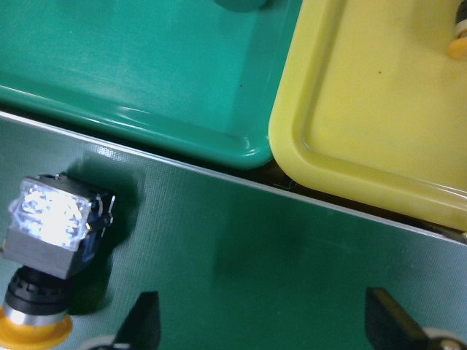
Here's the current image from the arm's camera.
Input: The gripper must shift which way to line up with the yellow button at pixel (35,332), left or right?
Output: left
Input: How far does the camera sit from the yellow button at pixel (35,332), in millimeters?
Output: 155mm
